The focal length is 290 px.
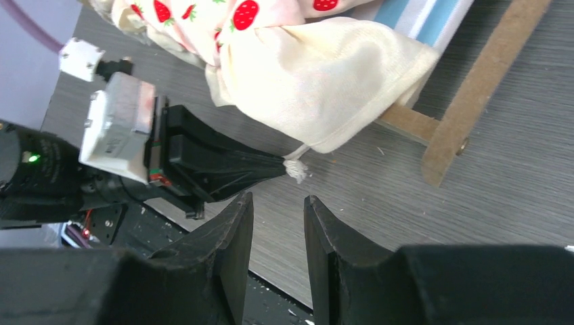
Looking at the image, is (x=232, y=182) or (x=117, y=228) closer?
(x=232, y=182)

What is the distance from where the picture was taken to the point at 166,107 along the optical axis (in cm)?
23.3

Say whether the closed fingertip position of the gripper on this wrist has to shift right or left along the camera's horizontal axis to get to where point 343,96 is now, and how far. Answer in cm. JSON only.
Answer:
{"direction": "right", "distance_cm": 3.4}

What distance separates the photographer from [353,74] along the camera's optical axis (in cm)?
15.3

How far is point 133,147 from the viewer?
0.597 ft

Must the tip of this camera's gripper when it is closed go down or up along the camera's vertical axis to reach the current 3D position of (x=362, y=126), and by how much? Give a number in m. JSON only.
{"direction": "up", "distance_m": 0.040}

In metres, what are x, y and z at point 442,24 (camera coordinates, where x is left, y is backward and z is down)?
(-0.099, -0.181, -0.089)

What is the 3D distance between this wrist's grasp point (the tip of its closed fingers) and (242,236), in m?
0.044

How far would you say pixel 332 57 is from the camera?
15.2cm

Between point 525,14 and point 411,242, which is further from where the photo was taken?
point 411,242

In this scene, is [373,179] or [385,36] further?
[373,179]

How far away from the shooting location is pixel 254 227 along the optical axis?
0.341 metres

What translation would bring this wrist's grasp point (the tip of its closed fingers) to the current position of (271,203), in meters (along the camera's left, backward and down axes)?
(0.010, -0.186, 0.025)

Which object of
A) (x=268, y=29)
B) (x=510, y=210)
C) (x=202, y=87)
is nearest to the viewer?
(x=268, y=29)

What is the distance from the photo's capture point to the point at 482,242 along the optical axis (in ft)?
0.794

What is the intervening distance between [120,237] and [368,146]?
0.385 m

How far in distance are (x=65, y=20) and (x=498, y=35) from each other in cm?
76.7

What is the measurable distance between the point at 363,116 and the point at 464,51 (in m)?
0.178

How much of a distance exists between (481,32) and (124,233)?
0.505 metres

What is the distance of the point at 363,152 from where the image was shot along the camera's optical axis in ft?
0.971

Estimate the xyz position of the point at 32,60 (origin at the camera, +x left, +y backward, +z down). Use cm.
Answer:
(52.2, -60.3, -22.0)

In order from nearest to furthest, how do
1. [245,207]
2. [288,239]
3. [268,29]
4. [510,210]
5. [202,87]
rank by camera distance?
[245,207] → [268,29] → [510,210] → [288,239] → [202,87]

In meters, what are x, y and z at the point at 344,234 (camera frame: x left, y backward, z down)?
(-0.019, -0.092, 0.021)

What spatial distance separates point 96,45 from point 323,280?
2.096ft

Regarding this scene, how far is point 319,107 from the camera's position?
5.88 inches

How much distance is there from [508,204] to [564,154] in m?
0.054

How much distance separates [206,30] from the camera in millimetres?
205
